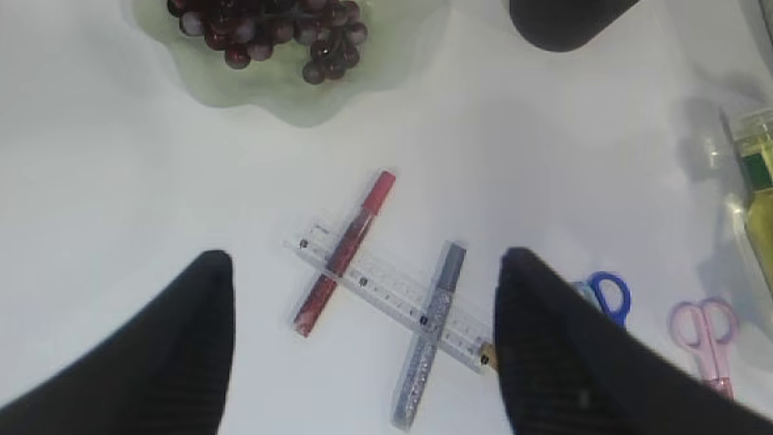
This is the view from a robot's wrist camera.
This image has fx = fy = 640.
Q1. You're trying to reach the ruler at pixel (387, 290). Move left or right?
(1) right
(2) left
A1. 1

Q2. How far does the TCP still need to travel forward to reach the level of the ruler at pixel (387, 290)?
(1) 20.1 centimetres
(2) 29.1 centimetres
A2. 2

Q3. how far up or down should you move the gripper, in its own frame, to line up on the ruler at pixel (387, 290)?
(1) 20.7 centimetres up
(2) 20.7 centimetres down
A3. 2

